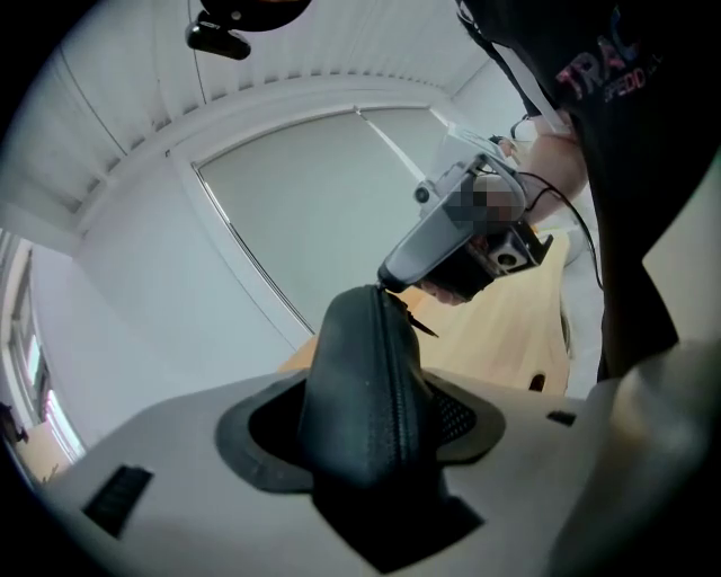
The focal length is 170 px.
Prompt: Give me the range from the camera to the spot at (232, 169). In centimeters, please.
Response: ~95 centimeters

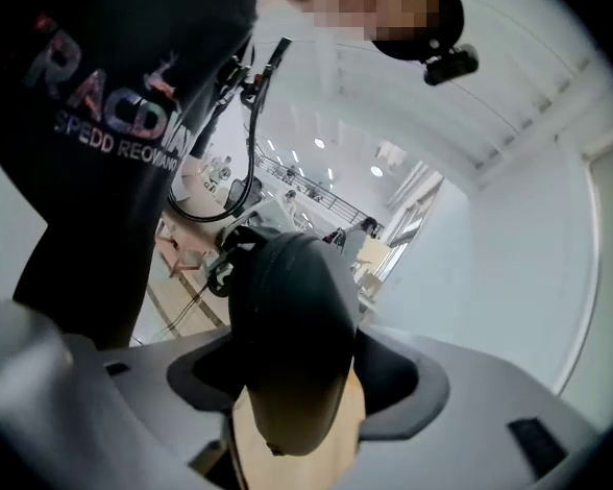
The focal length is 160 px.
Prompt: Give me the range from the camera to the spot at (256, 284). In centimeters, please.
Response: ~8 centimeters

